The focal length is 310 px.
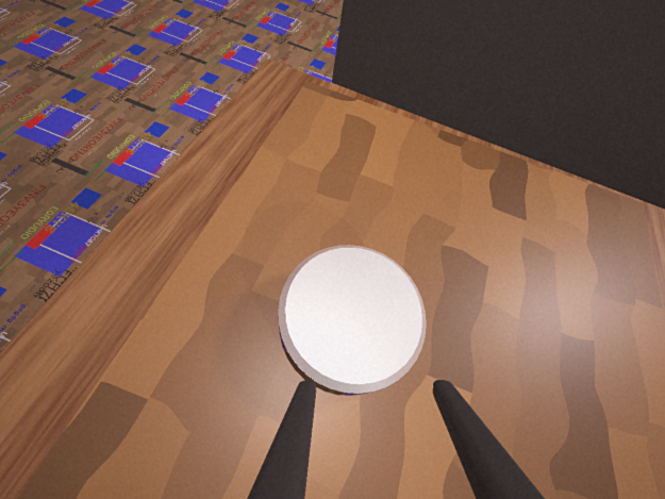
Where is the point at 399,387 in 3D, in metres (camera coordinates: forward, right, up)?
(0.191, 0.041, -0.085)

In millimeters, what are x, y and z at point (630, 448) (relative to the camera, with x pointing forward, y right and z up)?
(193, 184, -123)

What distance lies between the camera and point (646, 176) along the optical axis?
55.3cm

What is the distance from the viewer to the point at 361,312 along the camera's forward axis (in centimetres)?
17.4

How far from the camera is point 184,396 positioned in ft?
0.573

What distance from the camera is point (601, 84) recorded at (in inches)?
18.43

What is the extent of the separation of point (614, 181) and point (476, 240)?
0.545 m

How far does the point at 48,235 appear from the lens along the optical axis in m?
0.854

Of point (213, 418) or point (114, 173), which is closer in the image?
point (213, 418)

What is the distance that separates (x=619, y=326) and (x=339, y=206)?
22.8 centimetres

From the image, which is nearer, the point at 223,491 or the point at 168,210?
the point at 223,491

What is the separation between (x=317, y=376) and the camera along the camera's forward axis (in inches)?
6.19

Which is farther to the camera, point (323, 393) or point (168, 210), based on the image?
point (168, 210)

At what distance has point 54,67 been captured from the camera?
3.756 ft

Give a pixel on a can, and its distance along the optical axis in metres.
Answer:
(351, 320), 0.171 metres

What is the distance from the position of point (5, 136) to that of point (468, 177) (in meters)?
1.375

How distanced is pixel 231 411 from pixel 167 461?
3.6 centimetres

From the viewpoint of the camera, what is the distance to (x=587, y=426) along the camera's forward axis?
196 millimetres
